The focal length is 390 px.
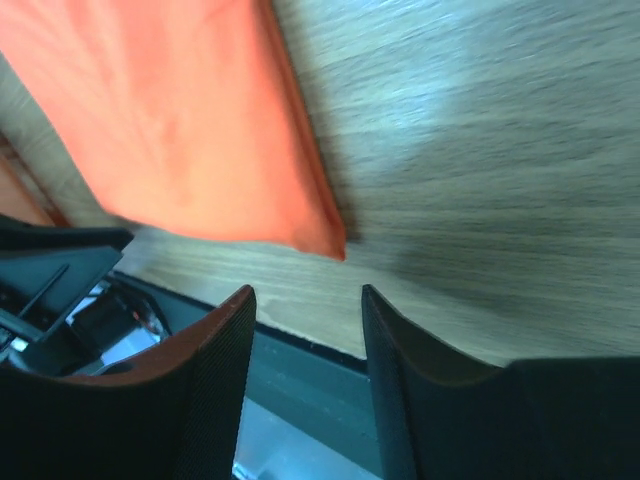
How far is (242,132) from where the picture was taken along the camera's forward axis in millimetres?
144

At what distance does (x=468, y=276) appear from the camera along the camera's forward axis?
130 mm

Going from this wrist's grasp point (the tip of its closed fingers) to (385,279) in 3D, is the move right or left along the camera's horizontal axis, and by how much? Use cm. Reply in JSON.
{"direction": "right", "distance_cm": 3.1}

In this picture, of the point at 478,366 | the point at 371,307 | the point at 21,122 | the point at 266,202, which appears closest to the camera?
the point at 478,366

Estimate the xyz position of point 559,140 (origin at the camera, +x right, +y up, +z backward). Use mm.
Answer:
(54, 23, -89)

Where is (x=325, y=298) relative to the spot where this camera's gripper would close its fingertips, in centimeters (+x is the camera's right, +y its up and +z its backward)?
(0.7, -0.9, -4.9)

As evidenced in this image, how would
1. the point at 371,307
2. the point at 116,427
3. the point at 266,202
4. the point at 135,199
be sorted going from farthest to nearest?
the point at 135,199 → the point at 266,202 → the point at 371,307 → the point at 116,427

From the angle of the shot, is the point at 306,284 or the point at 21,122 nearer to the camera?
the point at 306,284

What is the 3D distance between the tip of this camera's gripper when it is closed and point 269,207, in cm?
3.8

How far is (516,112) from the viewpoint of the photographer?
91 millimetres

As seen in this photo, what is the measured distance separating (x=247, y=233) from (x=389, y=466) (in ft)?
0.377

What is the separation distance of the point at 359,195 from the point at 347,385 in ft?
0.480

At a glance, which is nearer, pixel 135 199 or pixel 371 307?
pixel 371 307

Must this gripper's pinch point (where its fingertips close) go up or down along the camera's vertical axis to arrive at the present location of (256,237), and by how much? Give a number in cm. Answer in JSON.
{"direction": "up", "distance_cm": 2.2}

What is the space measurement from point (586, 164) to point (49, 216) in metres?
0.562

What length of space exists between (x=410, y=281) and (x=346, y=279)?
0.035 meters

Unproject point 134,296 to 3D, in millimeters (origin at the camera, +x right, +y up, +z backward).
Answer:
(-220, -63, -456)

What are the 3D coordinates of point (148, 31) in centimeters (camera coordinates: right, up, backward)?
(-6.4, 7.8, -14.3)

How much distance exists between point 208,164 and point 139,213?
0.370 ft

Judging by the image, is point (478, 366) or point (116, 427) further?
point (478, 366)

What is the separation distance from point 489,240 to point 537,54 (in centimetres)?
5.2

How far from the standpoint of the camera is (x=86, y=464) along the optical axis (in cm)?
5.1

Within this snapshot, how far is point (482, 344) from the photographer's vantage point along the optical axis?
0.145 m

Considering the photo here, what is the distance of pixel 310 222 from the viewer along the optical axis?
0.487ft

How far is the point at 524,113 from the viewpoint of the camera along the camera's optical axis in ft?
0.297

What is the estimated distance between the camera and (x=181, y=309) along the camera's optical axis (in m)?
0.383

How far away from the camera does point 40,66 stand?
0.725 feet
